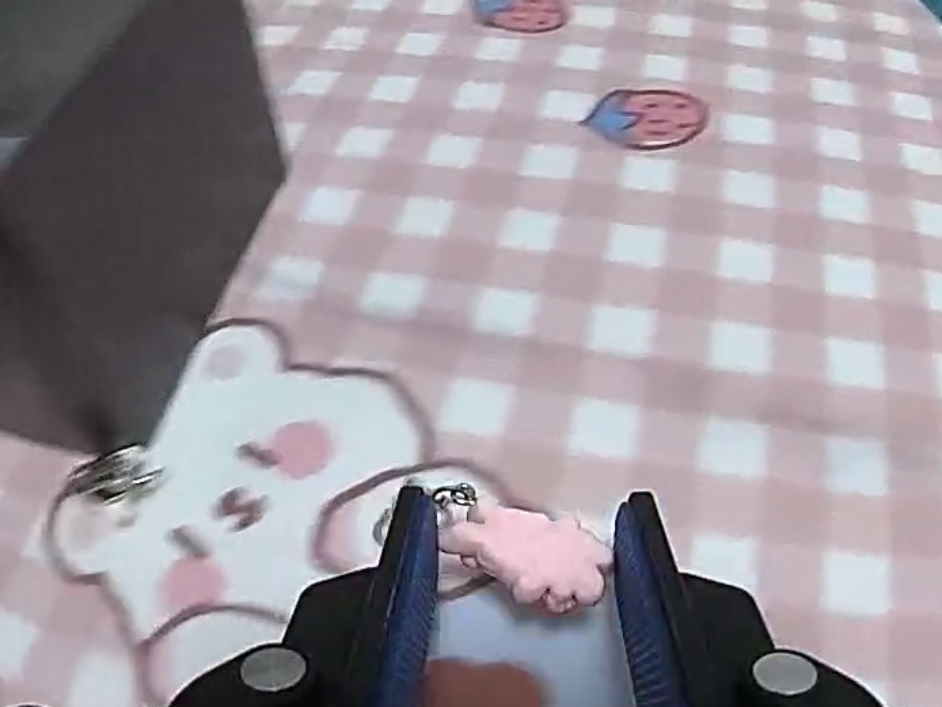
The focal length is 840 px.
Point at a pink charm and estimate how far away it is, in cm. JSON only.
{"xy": [539, 555], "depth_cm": 12.9}
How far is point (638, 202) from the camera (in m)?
0.194
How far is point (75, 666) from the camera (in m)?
0.124
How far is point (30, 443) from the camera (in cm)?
15.4
